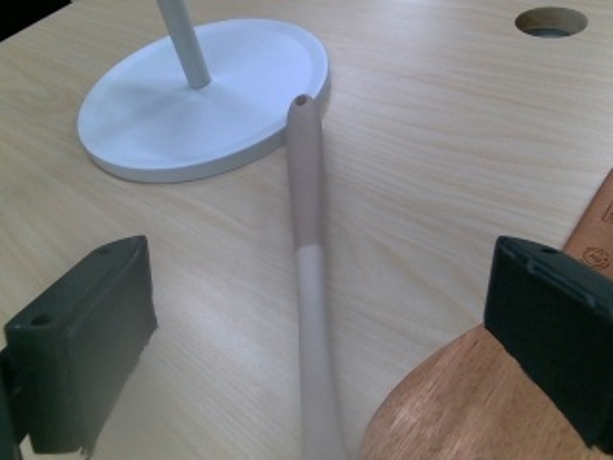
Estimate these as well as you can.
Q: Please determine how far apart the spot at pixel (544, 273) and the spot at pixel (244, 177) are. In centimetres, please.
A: 21.1
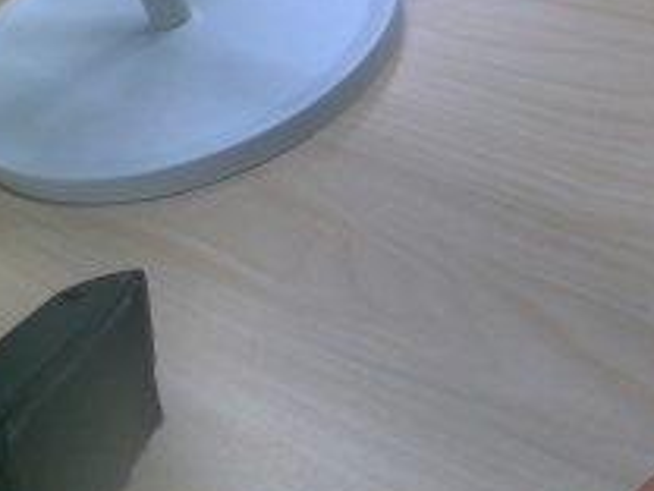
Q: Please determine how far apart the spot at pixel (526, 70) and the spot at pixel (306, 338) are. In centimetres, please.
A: 13.9
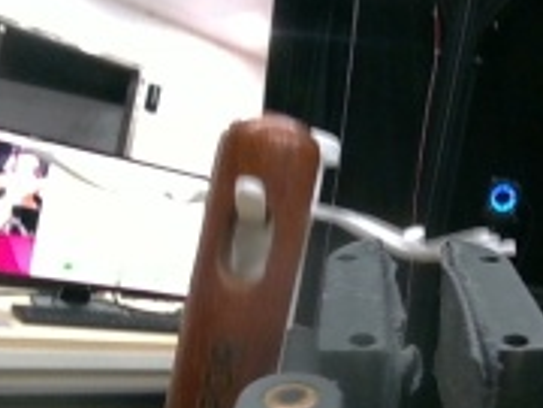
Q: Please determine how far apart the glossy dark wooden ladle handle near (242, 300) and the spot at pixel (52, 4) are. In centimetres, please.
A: 430.1
